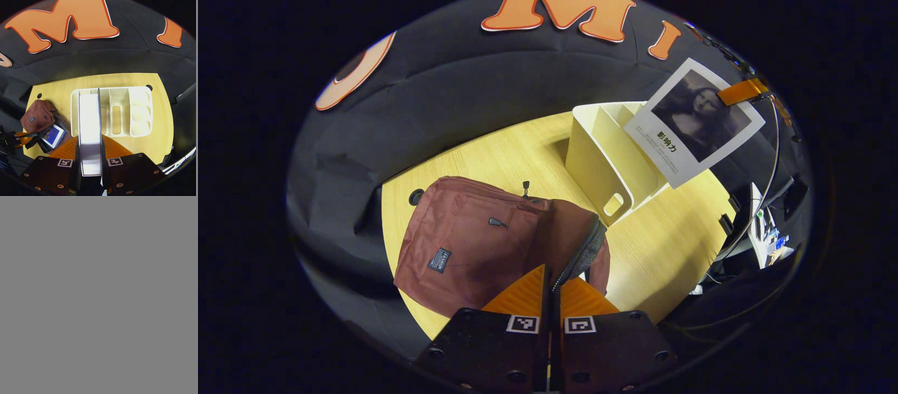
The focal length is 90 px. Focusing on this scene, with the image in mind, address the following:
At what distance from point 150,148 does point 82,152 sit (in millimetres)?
490

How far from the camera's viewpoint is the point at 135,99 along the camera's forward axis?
0.344 m

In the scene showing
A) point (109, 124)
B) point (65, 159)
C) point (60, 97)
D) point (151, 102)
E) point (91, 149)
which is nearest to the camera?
point (65, 159)

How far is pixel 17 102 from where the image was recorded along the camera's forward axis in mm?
560

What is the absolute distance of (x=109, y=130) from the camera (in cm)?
44.9

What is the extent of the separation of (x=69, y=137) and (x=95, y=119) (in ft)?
1.311

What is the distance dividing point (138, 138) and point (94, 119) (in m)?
0.427

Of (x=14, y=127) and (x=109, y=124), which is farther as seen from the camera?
(x=14, y=127)

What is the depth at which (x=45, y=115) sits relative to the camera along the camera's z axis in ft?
1.437

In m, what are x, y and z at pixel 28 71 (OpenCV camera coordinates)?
(-0.431, -0.198, 0.404)

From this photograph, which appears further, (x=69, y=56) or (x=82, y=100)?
(x=69, y=56)

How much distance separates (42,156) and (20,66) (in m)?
0.550

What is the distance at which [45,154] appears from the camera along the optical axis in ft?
1.363

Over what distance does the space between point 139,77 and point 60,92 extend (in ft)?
1.944

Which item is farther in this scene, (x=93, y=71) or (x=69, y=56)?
(x=93, y=71)

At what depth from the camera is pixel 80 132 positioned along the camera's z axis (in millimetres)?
118

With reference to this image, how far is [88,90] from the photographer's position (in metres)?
0.372

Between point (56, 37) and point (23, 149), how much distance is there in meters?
0.928

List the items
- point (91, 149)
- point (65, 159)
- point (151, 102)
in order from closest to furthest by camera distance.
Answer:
point (65, 159), point (91, 149), point (151, 102)

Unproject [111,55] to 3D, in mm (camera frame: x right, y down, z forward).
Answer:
(67, -220, 360)

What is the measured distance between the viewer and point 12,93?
0.553 m

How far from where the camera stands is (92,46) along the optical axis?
0.295m

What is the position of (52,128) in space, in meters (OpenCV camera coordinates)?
(-0.266, 0.203, 0.445)
